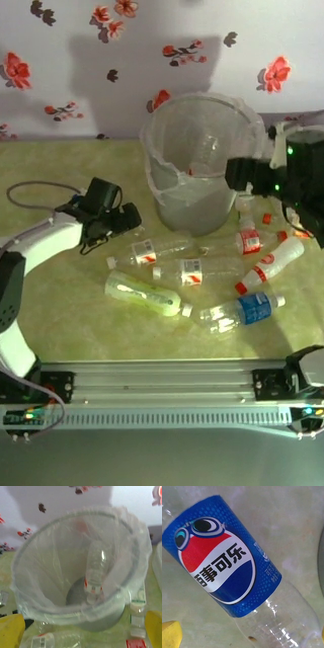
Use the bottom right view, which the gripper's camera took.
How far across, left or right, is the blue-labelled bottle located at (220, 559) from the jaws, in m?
0.019 m to the left
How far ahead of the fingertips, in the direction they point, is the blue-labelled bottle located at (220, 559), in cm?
about 1.2 cm
